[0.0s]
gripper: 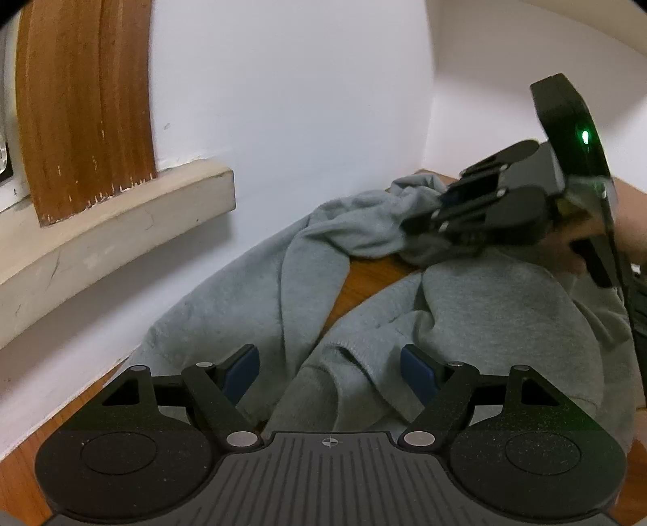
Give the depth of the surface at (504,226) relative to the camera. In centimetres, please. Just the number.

15.0

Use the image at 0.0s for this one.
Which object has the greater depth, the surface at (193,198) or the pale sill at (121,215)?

surface at (193,198)

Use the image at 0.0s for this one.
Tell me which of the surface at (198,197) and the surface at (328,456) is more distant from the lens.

surface at (198,197)

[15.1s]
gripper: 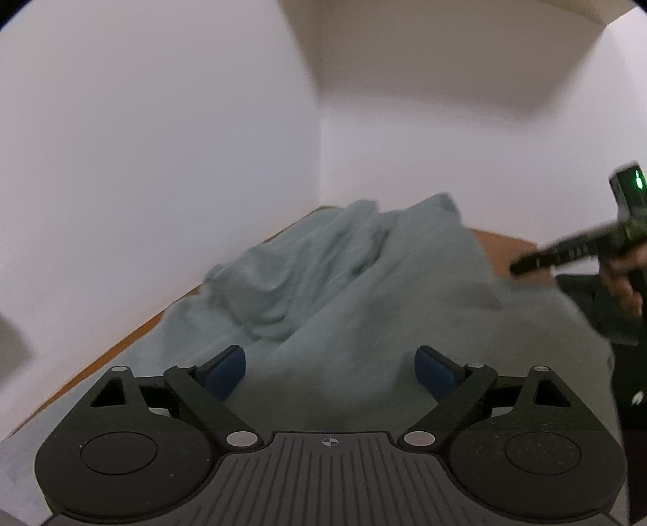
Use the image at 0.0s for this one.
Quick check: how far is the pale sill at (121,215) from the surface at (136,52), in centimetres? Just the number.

6.7

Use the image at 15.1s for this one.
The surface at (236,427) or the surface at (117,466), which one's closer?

surface at (117,466)

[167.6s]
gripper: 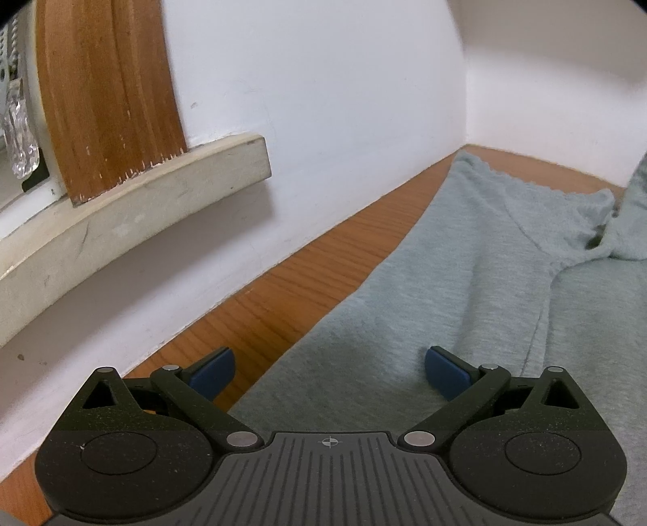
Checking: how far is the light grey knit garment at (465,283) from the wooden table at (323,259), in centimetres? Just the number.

11.7

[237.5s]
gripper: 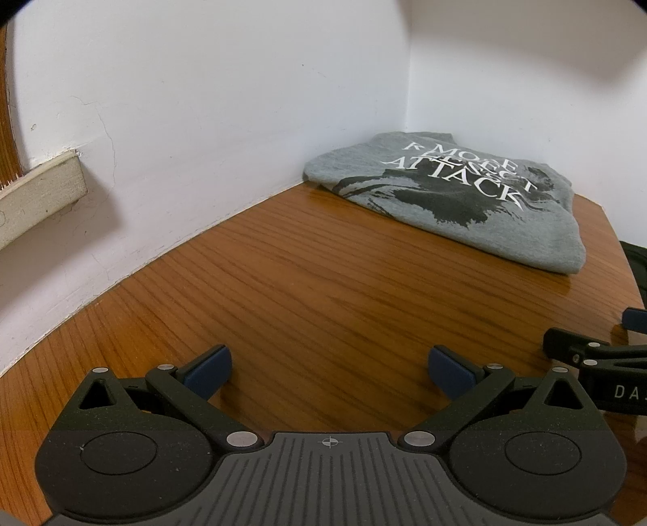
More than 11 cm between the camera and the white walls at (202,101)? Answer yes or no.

yes

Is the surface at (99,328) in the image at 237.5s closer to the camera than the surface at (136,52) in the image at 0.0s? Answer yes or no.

no

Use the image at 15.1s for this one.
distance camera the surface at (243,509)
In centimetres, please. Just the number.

3.7

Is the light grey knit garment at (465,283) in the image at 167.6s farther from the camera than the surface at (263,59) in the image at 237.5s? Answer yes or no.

no

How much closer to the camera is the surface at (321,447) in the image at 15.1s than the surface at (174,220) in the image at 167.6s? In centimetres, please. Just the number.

8.2

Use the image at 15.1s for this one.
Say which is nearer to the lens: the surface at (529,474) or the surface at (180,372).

surface at (529,474)

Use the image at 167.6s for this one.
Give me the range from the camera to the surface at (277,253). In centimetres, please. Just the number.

25.2

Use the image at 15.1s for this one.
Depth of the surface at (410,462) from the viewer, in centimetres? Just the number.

4.9

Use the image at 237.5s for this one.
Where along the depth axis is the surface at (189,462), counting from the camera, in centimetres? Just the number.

4.8

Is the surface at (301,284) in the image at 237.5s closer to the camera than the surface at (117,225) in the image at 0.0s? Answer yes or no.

no

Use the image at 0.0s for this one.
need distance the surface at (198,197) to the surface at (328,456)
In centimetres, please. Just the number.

11.3

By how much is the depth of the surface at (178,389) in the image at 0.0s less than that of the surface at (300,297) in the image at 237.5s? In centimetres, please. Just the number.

13.0

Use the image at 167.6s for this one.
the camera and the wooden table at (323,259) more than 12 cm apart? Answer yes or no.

yes

